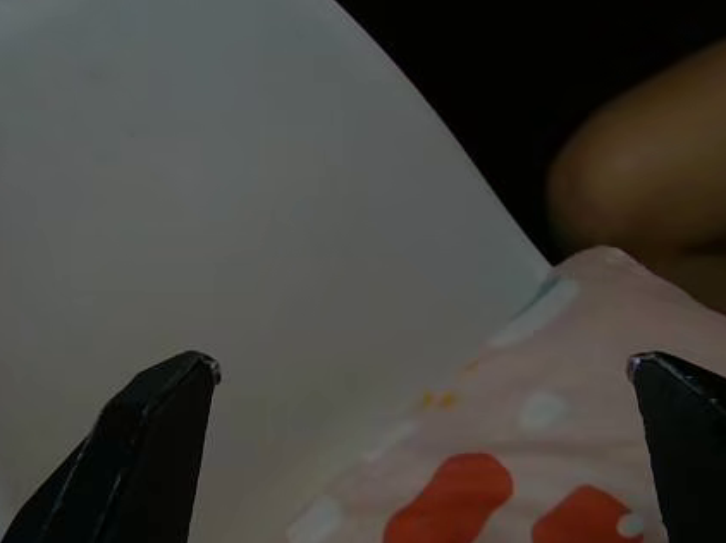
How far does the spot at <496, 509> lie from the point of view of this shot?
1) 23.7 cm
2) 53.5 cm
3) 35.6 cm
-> 3
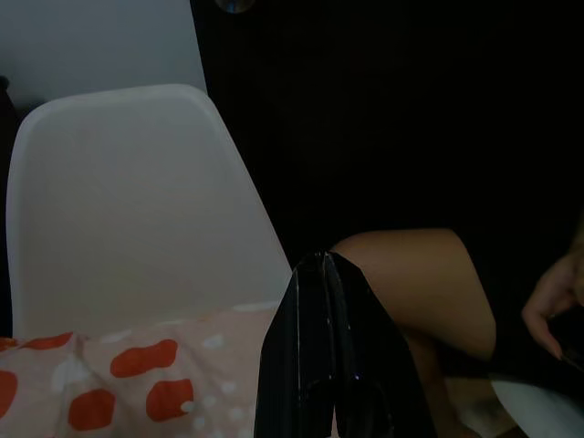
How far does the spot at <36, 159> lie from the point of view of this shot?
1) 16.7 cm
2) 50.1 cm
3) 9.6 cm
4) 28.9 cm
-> 2
